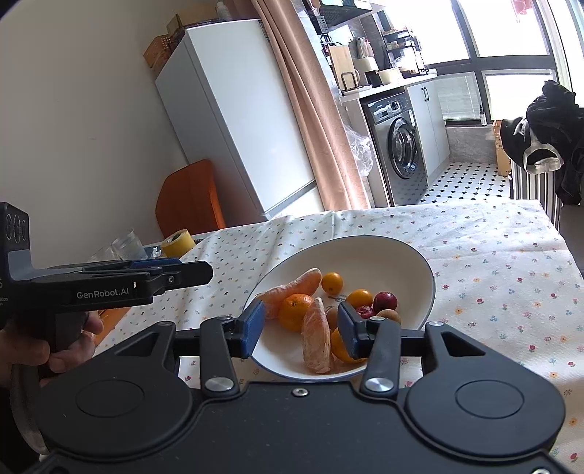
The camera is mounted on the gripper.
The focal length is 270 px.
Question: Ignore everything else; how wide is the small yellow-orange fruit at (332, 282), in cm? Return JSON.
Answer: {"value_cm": 2.6}

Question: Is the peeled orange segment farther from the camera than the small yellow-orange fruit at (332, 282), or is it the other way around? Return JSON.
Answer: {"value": "small yellow-orange fruit"}

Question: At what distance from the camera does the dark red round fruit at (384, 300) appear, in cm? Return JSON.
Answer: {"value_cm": 25.0}

